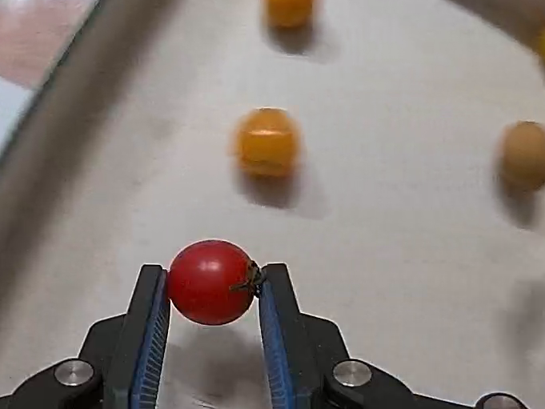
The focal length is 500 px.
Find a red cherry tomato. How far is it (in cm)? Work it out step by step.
Position in the image: (210, 282)
Edges: (167, 278), (256, 287)
Size in the image = √((256 − 167)² + (287 − 278)²) = 89 px
Actual size ≈ 2.2 cm
Depth = focal length × actual size / size in the image = 500 × 2.2 / 89 = 12.4 cm
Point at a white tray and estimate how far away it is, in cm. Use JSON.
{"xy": [410, 246], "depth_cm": 16.2}
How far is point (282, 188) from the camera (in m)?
0.164
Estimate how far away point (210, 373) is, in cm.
14.5
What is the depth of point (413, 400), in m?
0.071
